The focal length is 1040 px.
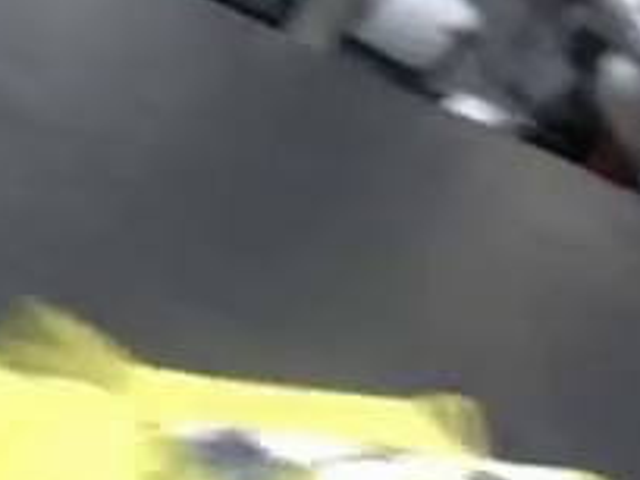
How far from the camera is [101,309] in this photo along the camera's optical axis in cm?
36.6

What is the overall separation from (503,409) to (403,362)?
5.2 centimetres

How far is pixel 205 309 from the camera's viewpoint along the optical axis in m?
0.395

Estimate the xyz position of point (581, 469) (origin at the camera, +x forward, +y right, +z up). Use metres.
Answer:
(0.445, 0.115, -0.100)

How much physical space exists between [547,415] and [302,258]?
0.431 feet

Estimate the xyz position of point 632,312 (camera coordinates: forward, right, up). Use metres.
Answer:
(0.584, 0.179, -0.042)

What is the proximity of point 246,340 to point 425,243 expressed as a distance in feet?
0.508

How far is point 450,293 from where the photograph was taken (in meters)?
0.495

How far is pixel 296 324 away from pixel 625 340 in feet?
0.738

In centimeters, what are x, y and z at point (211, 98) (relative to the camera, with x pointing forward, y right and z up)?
(51.8, -5.3, 6.9)

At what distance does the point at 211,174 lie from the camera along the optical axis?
0.467 meters

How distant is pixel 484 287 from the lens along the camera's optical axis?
51.9cm

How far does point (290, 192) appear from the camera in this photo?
0.489 metres

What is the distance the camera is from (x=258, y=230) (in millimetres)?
454

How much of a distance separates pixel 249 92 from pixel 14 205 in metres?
0.187

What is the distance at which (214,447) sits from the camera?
33.1 centimetres

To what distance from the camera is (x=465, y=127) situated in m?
0.661

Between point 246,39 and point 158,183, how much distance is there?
173 mm
